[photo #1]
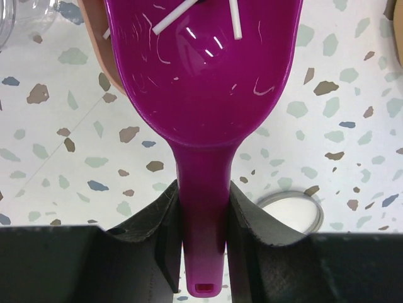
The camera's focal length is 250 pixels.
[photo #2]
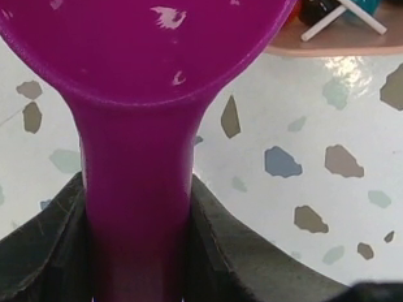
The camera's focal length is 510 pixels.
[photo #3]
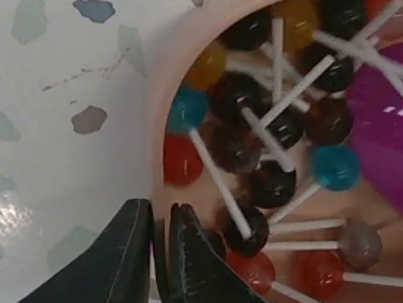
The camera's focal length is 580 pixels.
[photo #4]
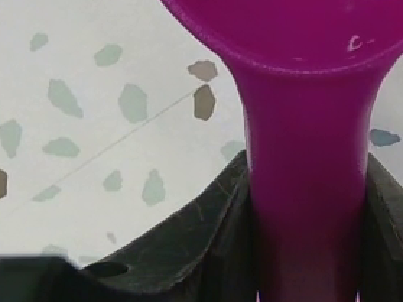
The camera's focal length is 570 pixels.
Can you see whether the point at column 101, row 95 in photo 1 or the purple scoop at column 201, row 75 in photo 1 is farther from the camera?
The point at column 101, row 95 in photo 1, I'd say.
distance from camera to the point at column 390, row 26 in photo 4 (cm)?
Close to 8.4 centimetres.
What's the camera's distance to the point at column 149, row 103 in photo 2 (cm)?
That's 8.8 centimetres.
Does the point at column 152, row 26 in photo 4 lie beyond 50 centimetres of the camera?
No
